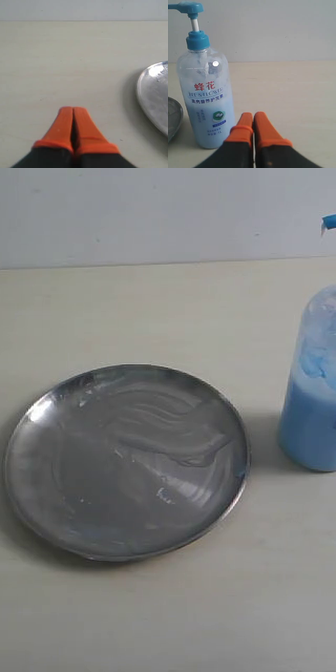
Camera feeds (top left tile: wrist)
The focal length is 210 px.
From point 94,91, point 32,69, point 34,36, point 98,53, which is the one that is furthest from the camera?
point 34,36

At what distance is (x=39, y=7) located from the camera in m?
0.605

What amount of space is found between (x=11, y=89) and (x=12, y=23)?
0.299m

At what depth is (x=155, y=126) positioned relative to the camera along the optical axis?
0.342m

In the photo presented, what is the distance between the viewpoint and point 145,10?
66.0 centimetres

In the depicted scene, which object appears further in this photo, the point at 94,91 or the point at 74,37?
the point at 74,37

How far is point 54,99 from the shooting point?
1.217 feet

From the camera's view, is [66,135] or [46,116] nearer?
[66,135]

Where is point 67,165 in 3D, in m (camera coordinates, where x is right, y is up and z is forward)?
(-0.005, -0.025, 0.067)

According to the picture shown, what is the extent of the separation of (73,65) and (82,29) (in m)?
0.192

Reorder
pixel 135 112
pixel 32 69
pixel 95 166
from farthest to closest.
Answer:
pixel 32 69, pixel 135 112, pixel 95 166

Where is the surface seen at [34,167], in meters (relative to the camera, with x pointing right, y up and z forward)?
(-0.015, -0.025, 0.064)

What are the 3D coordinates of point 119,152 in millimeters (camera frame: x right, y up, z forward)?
(49, -94, 302)

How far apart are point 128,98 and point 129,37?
25.3 cm

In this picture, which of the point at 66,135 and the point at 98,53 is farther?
the point at 98,53

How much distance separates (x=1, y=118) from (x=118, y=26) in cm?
44.9

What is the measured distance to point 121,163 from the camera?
0.233ft

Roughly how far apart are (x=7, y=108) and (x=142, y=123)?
0.726ft

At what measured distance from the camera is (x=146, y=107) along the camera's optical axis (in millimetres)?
360

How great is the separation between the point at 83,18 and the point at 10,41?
245 millimetres

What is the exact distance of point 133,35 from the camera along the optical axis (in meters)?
0.590

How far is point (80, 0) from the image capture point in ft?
2.000

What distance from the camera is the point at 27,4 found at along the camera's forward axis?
0.593m
